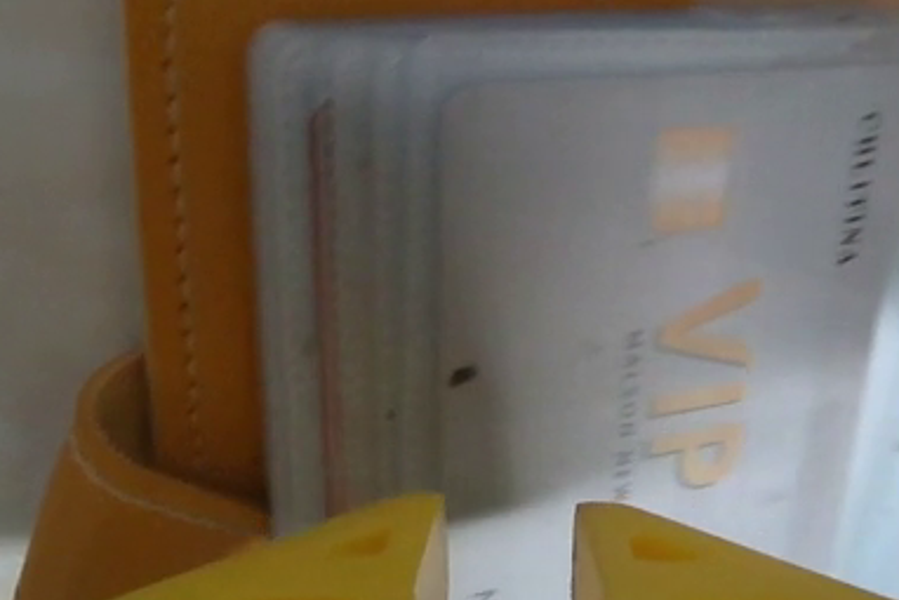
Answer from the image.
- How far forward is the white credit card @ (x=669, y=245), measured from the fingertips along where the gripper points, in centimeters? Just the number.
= 1.8
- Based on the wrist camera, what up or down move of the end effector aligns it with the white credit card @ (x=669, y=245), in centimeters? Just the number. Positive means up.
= 2.4
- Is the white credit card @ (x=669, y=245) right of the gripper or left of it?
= right
